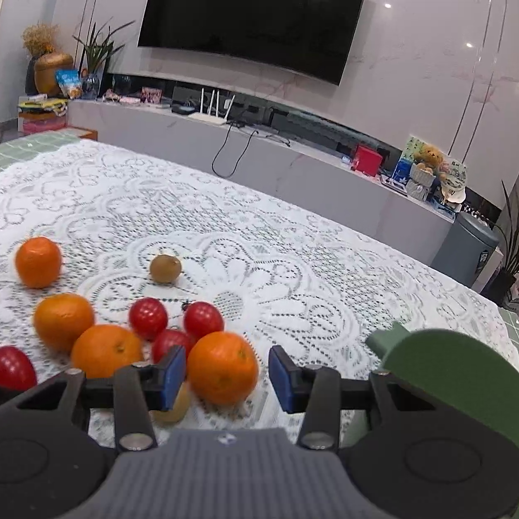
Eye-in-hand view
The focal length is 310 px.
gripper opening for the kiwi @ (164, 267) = 28 millimetres
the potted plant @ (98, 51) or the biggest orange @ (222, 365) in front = the biggest orange
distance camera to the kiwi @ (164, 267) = 266 millimetres
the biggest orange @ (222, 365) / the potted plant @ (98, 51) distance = 2247 millimetres
